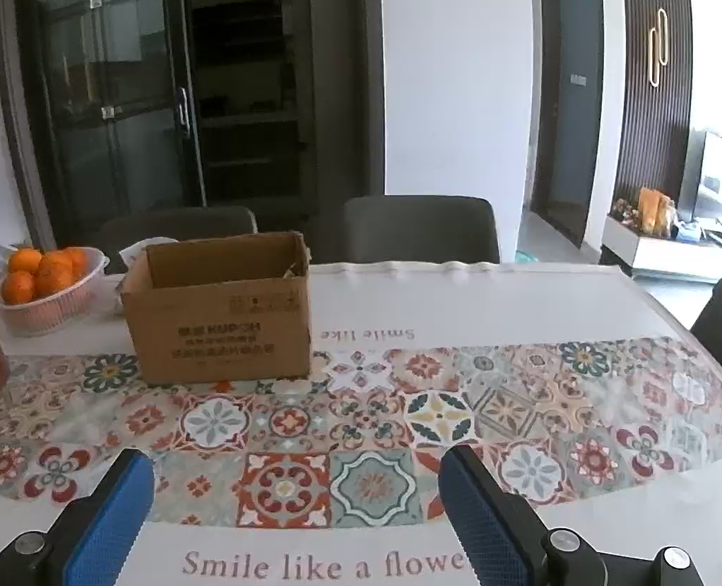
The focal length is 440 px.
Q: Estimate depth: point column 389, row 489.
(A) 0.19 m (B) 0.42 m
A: B
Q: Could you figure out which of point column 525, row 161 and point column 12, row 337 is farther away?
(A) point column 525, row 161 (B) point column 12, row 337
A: A
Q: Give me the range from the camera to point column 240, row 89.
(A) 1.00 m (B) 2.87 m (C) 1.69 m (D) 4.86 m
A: C
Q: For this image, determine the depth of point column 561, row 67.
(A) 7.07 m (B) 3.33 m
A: B
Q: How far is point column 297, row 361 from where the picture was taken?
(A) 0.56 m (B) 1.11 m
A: A
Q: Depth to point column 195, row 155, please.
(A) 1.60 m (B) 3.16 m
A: A
